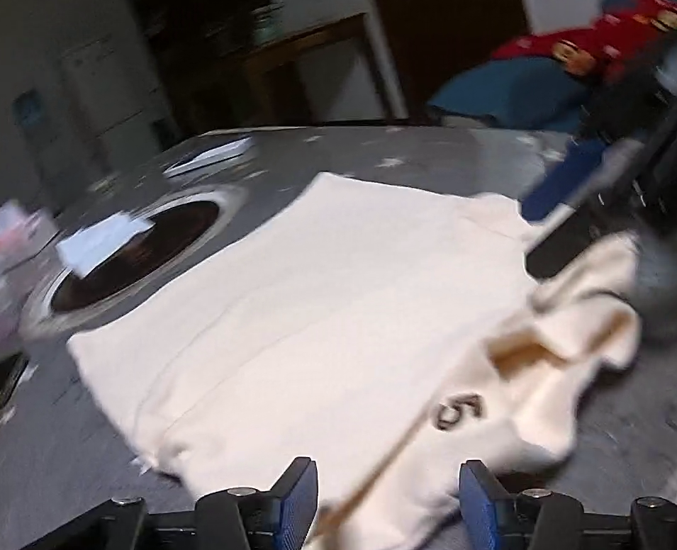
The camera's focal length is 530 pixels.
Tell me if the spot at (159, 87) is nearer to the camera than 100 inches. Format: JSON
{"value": false}
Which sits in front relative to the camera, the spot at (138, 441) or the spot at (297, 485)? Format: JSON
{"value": "spot at (297, 485)"}
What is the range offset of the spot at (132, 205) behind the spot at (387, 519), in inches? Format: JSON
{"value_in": 25.1}
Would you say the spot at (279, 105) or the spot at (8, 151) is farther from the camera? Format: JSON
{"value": "spot at (8, 151)"}
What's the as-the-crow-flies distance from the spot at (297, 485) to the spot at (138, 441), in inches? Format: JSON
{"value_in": 7.3}
